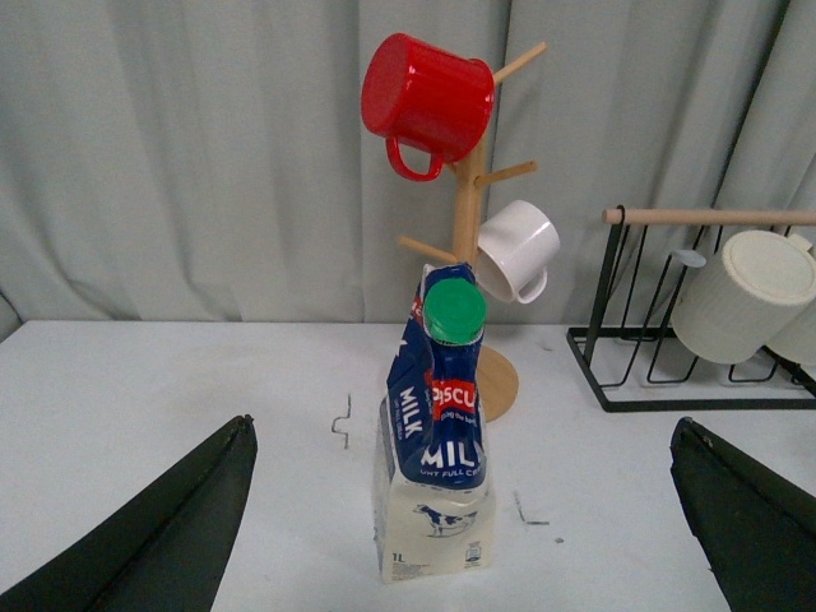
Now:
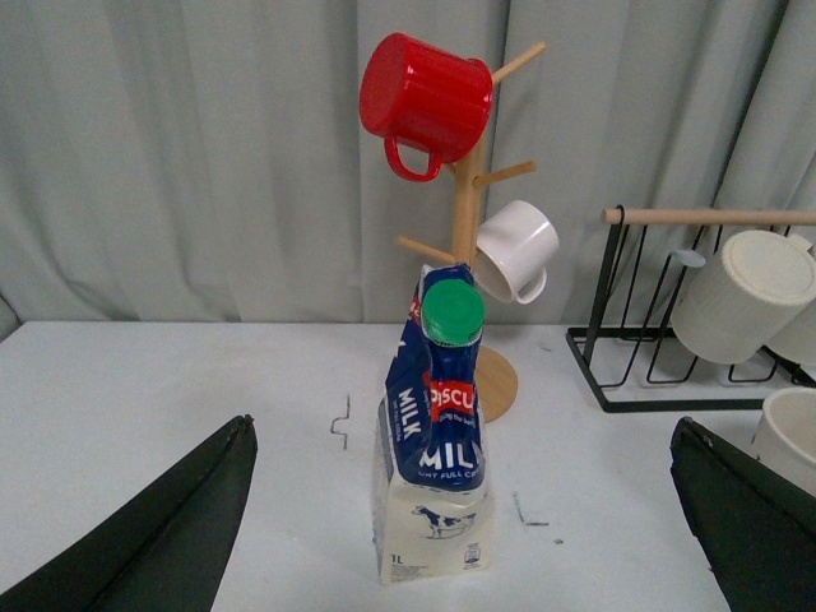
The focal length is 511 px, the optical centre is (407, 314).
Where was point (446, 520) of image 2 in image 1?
[448, 519]
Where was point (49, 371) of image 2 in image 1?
[50, 370]
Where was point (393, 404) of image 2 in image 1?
[394, 403]
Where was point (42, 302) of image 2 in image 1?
[43, 301]
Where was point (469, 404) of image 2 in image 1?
[471, 403]
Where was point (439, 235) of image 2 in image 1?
[440, 234]
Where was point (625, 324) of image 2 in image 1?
[625, 324]
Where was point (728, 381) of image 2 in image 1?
[728, 381]
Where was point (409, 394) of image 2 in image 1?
[411, 393]
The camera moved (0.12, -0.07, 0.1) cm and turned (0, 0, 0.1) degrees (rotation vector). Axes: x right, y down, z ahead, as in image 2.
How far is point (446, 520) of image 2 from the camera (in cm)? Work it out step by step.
In image 1: (448, 519)
Lens distortion: small
Corrected for the turn = (448, 519) rotated by (0, 0, -0.1) degrees = (448, 519)
Disparity in x = 448 - 446 = 2 px, too small to triangulate
Depth ≈ 29.0 cm
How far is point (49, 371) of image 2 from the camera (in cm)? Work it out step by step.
In image 1: (50, 370)
Lens distortion: small
Corrected for the turn = (50, 370) rotated by (0, 0, -0.1) degrees = (50, 371)
Disparity in x = 50 - 49 = 1 px, too small to triangulate
Depth ≈ 52.8 cm
